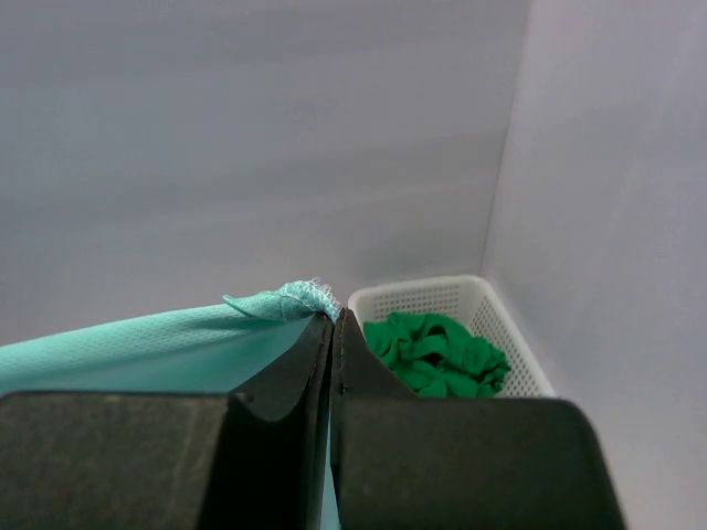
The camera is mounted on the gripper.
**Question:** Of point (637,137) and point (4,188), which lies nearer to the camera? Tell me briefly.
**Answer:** Of point (637,137) and point (4,188), the one in front from the camera's view is point (637,137).

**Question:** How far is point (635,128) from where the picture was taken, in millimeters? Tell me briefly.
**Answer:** The range from the camera to point (635,128) is 417 millimetres.

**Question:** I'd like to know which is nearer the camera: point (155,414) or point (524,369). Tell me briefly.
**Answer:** The nearer to the camera, of point (155,414) and point (524,369), is point (155,414).

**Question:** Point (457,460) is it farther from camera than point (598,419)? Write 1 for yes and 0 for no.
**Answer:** 0

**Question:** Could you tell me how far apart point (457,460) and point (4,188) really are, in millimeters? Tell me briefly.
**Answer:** The estimated distance from point (4,188) to point (457,460) is 706 millimetres.

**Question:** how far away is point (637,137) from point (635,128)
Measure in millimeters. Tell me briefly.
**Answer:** In the real scene, point (635,128) and point (637,137) are separated by 9 millimetres, point to point.

